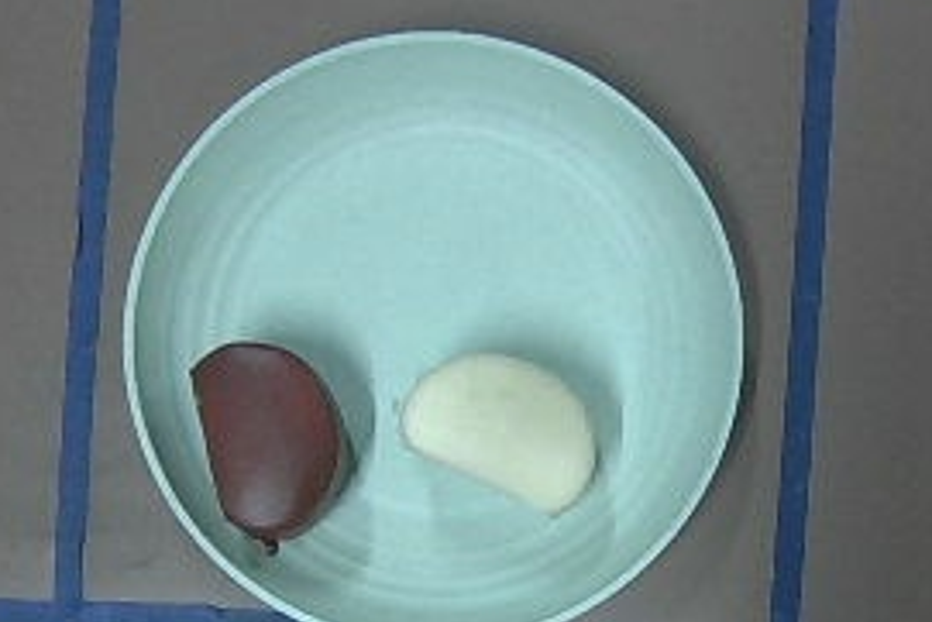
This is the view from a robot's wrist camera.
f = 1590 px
Would someone who claims the dark reddish-brown bun at <276, 445> lies left of the image centre be mistaken? No
If someone wrote a minus sign in front of their answer for the length of the pale green plate at <445, 139> minus the length of the dark reddish-brown bun at <276, 445>, did they err? Yes
Which would need the larger protective sleeve, the cream-white bun at <503, 431> or the pale green plate at <445, 139>? The pale green plate
Which way would a fan aimed from the cream-white bun at <503, 431> at the dark reddish-brown bun at <276, 445> push the air, right or left as seen by the camera? Left
